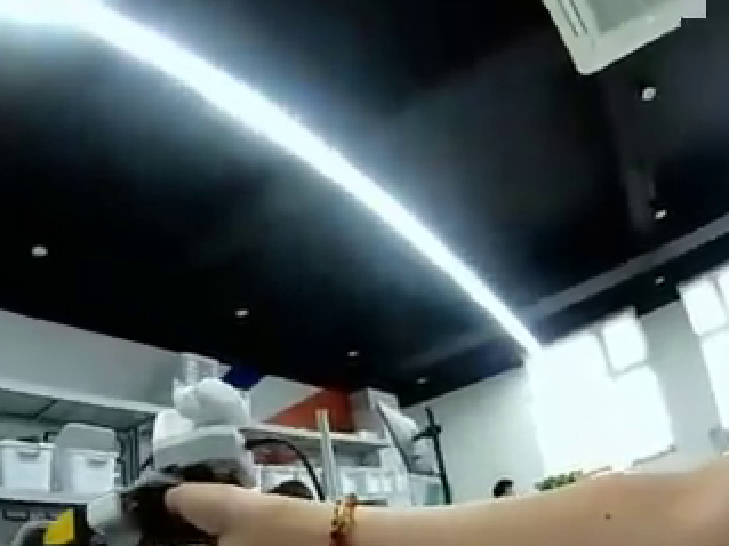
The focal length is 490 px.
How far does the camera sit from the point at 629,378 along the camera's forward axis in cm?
472.7

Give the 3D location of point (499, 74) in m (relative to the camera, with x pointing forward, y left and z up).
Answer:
(2.453, -0.790, 1.099)

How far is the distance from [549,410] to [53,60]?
5334 mm

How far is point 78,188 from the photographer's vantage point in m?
2.220

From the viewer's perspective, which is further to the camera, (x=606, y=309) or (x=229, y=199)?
(x=606, y=309)

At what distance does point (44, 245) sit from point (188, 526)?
108.75 inches

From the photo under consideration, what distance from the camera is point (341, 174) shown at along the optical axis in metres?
2.589

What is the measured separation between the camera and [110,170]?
221.7cm

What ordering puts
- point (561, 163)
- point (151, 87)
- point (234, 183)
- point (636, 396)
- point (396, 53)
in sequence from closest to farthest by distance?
point (151, 87), point (396, 53), point (234, 183), point (561, 163), point (636, 396)

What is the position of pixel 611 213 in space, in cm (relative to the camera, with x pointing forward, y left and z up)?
(378.1, -214.7, 59.8)

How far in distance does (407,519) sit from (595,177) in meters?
3.697

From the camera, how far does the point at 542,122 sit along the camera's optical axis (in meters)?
2.807

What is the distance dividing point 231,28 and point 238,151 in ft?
2.359

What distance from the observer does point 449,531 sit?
8.76 inches

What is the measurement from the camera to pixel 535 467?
482.8 centimetres

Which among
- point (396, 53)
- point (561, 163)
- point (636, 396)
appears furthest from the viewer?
point (636, 396)

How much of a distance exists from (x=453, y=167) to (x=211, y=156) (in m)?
1.474

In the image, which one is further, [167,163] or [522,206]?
[522,206]

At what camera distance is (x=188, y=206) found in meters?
2.603

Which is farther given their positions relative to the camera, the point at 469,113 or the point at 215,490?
the point at 469,113

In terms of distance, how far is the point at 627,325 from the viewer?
4997 millimetres

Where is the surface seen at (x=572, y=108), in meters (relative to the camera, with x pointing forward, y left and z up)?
(2.742, -1.350, 1.064)

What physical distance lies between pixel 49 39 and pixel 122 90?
43.2cm
